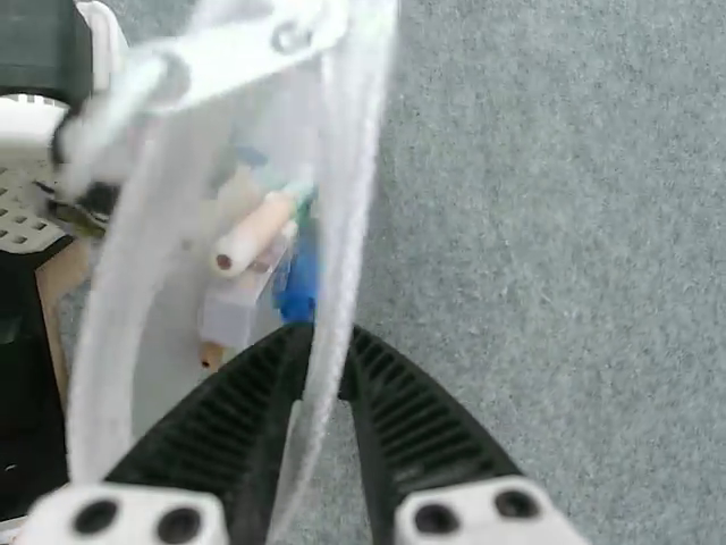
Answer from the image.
From this vantage point, how far off is the point at [705, 143]?
(a) 37.0 centimeters
(b) 17.7 centimeters
Answer:
(a) 37.0 centimeters
From this vantage point, how far off is the point at [687, 99]?
(a) 57.2 centimeters
(b) 23.4 centimeters
(c) 36.6 centimeters
(d) 89.3 centimeters
Answer:
(c) 36.6 centimeters
From this vantage point, how far off is the point at [699, 413]?
(a) 36.7 centimeters
(b) 23.2 centimeters
(c) 57.9 centimeters
Answer:
(a) 36.7 centimeters
From this vantage point, how far off is the point at [44, 526]?
(a) 4.6 centimeters
(b) 2.1 centimeters
(c) 3.1 centimeters
(d) 6.8 centimeters
Answer:
(d) 6.8 centimeters
